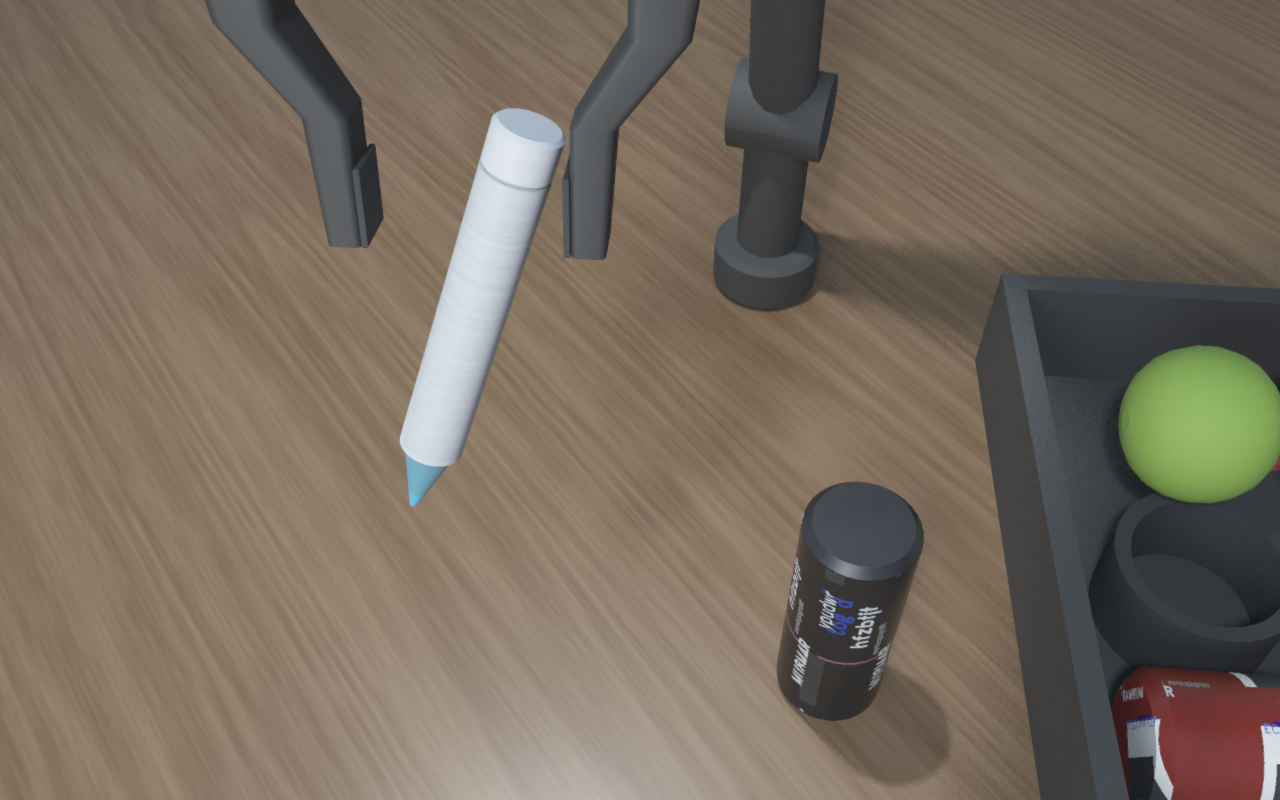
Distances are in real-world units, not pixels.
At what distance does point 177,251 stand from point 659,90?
39.5 centimetres

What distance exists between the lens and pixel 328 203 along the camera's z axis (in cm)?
26.2

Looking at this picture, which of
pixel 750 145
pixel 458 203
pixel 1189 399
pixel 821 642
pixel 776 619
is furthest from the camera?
pixel 458 203

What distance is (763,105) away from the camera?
2.291 ft

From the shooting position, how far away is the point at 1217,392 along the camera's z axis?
0.583 meters

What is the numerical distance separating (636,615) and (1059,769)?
8.76 inches

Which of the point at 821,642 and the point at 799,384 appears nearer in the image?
the point at 821,642

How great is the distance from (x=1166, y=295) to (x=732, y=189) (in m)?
0.318

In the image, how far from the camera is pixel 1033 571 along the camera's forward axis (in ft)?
2.009

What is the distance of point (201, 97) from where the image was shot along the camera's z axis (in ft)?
3.169

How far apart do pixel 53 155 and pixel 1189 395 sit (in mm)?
808

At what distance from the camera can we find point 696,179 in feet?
2.944

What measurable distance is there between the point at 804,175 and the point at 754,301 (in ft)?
0.305

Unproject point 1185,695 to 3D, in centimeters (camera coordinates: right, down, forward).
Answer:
(24.3, 13.1, 53.3)

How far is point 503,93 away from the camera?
38.24 inches

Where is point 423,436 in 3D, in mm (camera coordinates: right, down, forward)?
(-54, 9, 297)

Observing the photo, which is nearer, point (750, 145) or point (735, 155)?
point (750, 145)

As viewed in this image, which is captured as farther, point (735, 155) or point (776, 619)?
point (735, 155)

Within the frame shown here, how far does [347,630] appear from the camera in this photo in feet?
2.091

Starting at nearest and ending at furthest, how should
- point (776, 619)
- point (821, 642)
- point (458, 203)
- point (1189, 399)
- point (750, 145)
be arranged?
point (821, 642)
point (1189, 399)
point (776, 619)
point (750, 145)
point (458, 203)

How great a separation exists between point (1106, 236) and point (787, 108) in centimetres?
29.9

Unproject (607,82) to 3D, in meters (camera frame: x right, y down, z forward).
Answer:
(-0.007, -0.064, 0.241)

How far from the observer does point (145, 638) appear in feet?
2.078
